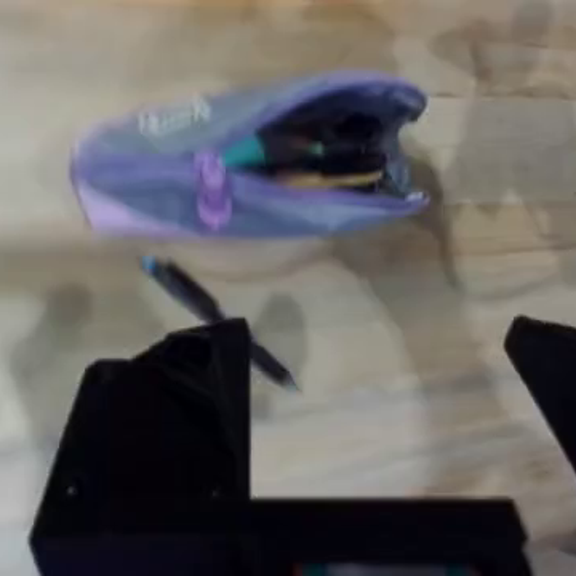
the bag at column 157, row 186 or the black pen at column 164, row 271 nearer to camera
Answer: bag
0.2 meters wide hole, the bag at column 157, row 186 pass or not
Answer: Yes
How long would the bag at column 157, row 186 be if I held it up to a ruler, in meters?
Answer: 0.220
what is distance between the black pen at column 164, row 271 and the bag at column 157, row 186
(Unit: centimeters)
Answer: 8.2
